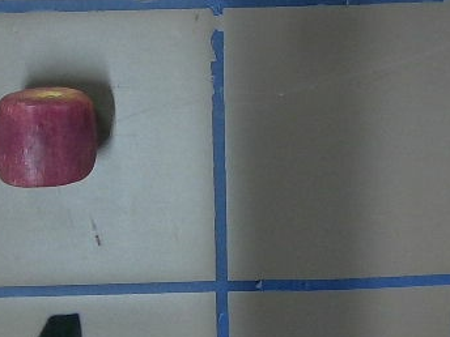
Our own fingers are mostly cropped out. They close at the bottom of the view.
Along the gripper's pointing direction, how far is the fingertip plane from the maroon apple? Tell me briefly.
About 0.267 meters.

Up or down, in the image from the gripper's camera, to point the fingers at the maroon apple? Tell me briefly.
Go up to aim at the maroon apple.

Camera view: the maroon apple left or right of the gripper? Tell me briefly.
My answer: left.

